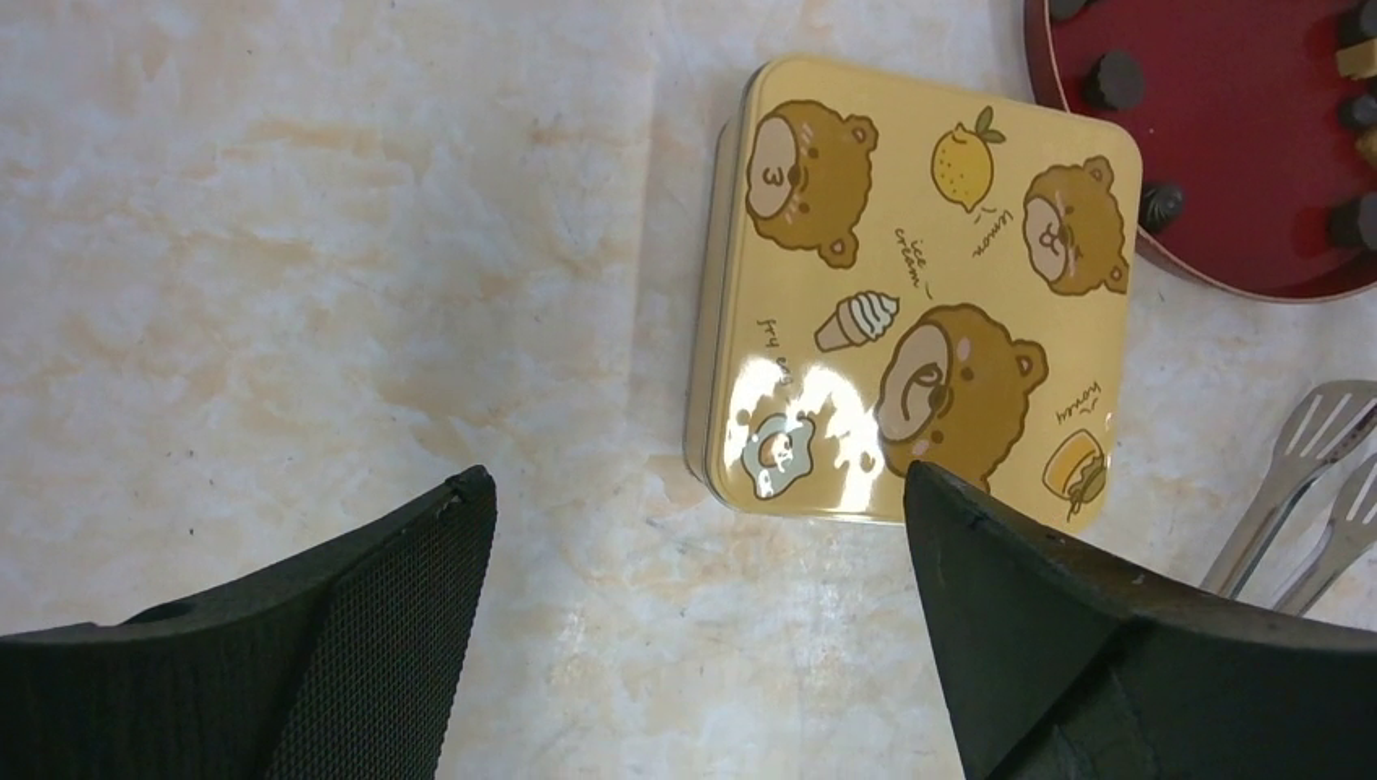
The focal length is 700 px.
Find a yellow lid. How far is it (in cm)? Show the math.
Location: (924, 203)
Edge pixels: (890, 519), (940, 86)
Size in the image = sqrt((940 - 890)^2 + (519 - 86)^2) = 436 px
Actual size: about 17.8 cm
Distance = focal length * actual size / size in the image = 700 * 17.8 / 436 = 28.6 cm
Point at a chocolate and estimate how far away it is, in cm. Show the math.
Location: (1116, 85)
Edge pixels: (1113, 51), (1113, 109)
Size in the image = 109 - 51 = 58 px
Actual size: about 2.9 cm
Distance = focal length * actual size / size in the image = 700 * 2.9 / 58 = 35.0 cm
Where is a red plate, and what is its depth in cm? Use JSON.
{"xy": [1236, 129], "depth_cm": 38.7}
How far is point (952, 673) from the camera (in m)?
0.122
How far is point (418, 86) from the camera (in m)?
0.306
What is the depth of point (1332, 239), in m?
0.400
